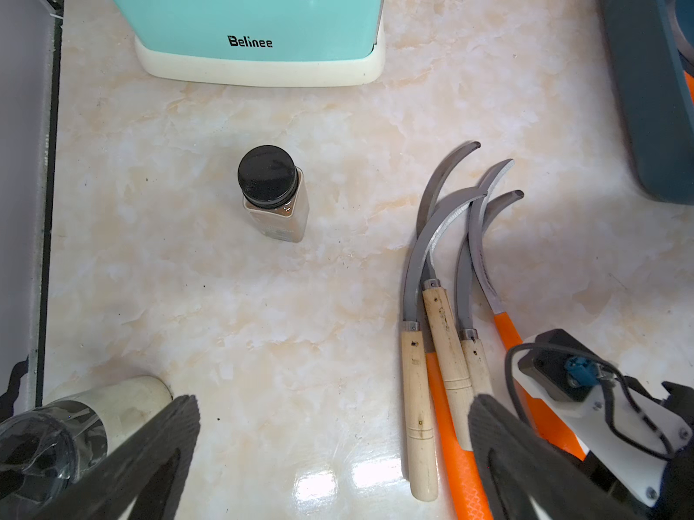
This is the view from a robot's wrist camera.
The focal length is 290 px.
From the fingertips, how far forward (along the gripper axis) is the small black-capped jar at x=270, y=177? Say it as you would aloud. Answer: fourteen centimetres
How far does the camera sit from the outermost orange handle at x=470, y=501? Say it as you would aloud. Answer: twenty-four centimetres
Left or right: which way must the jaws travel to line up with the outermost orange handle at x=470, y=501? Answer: right
